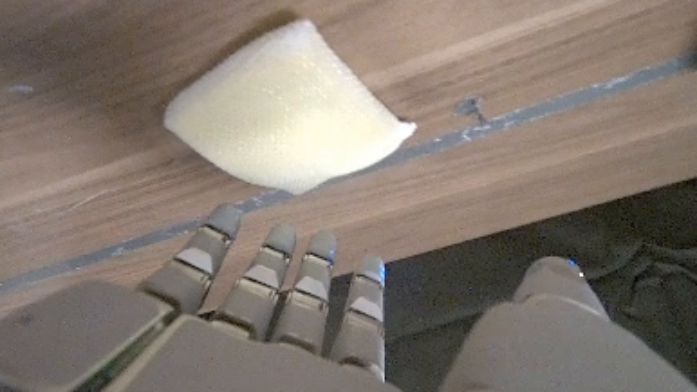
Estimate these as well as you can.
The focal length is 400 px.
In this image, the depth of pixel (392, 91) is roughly 20.3 centimetres.
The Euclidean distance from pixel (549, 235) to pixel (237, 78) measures 39.5 centimetres.
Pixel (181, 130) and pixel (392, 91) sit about 10.1 centimetres from each other.
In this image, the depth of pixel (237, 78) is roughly 15.9 centimetres.
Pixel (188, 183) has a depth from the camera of 22.7 centimetres.
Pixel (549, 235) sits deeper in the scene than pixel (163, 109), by 27.3 centimetres.
